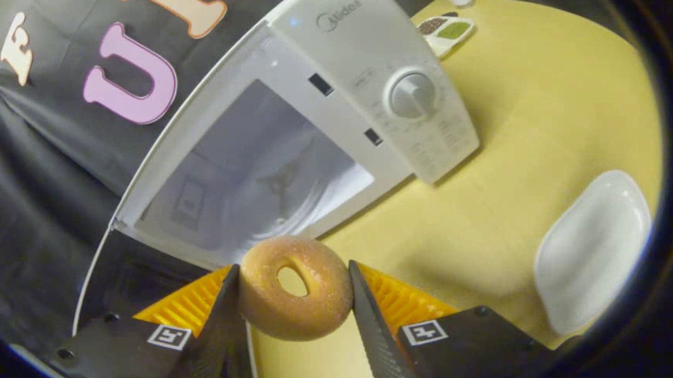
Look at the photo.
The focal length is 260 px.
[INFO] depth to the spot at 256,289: 0.111 m
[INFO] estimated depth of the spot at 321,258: 0.132 m
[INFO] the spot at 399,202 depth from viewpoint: 0.305 m
